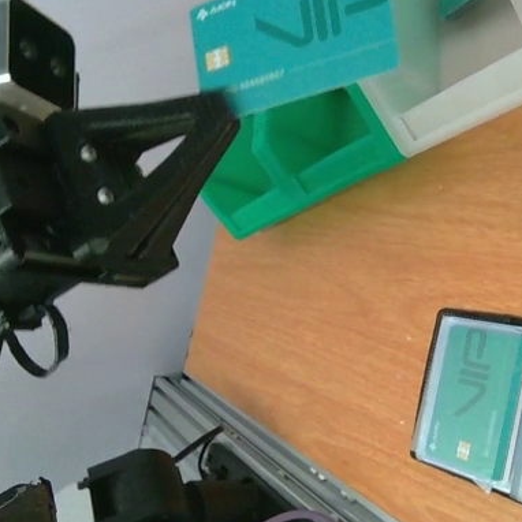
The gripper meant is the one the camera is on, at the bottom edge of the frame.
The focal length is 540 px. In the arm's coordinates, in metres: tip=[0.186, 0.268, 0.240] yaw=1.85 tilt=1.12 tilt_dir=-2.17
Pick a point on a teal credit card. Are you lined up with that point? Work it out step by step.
Teal credit card: pixel (272, 52)
Going straight down, the gripper lands: right of the picture
Gap right in the picture ≈ -0.066 m
Gap up in the picture ≈ 0.176 m
Picture right, in the arm's axes = (cos(yaw), sin(yaw)) = (cos(1.85), sin(1.85)) = (-0.276, 0.961)
Picture up, in the arm's axes = (-sin(yaw), cos(yaw)) = (-0.961, -0.276)
Move = gap right * picture right + gap up * picture up = -0.066 * (-0.276, 0.961) + 0.176 * (-0.961, -0.276) = (-0.151, -0.112) m
New position = tip + move = (0.186, 0.268) + (-0.151, -0.112) = (0.035, 0.156) m
Distance to move = sqrt((-0.151)^2 + (-0.112)^2) = 0.188 m
Lined up (within 0.02 m)? 0.188 >= 0.02, so no
